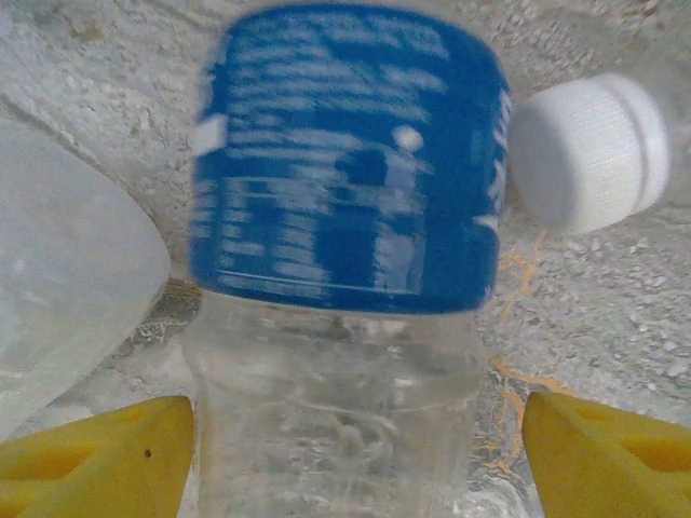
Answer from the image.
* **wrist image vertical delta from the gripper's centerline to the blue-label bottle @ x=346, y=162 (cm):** 5.8 up
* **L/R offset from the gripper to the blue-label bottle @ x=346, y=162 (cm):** 0.2 to the left
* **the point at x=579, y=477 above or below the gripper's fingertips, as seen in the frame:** below
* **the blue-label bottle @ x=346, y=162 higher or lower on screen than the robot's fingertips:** higher
